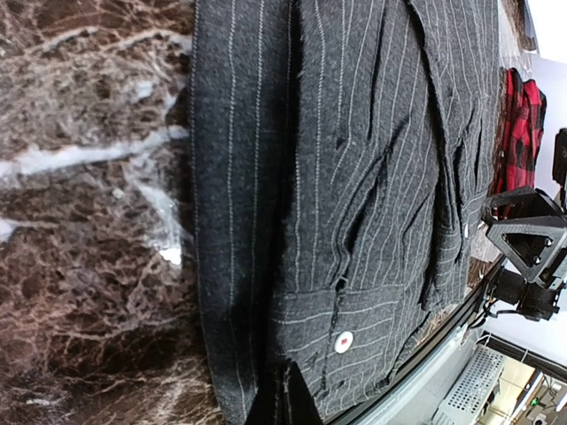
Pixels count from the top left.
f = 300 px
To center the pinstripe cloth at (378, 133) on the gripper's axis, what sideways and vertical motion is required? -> 4.0 centimetres to the right, 6.9 centimetres up
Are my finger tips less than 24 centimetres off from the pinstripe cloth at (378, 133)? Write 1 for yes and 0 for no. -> 1
